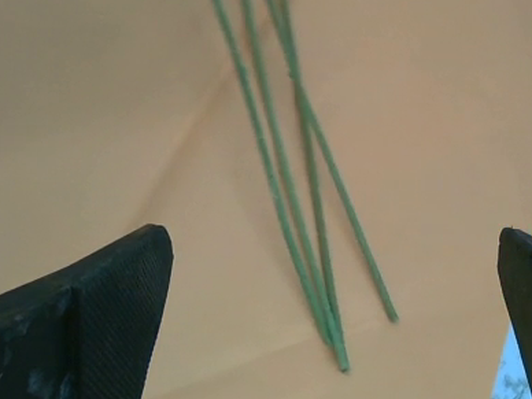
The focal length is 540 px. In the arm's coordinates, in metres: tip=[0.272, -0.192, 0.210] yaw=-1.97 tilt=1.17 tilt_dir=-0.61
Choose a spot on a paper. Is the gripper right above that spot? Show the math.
Paper: pixel (450, 32)
Spot straight below the gripper: (192, 273)
Error right in the image ≈ 0.194 m
Error up in the image ≈ 0.199 m
Image right, in the arm's axes = (cos(yaw), sin(yaw)) = (cos(-1.97), sin(-1.97)) = (-0.389, -0.921)
Image up, in the arm's axes = (-sin(yaw), cos(yaw)) = (0.921, -0.389)
Move = error right · image right + error up · image up = 0.194 · (-0.389, -0.921) + 0.199 · (0.921, -0.389) = (0.108, -0.256) m
Target = tip + move = (0.272, -0.192) + (0.108, -0.256) = (0.380, -0.448) m
Length of the move = √(0.108² + (-0.256)²) = 0.278 m
Lined up (within 0.02 m)? 0.278 ≥ 0.02, so no
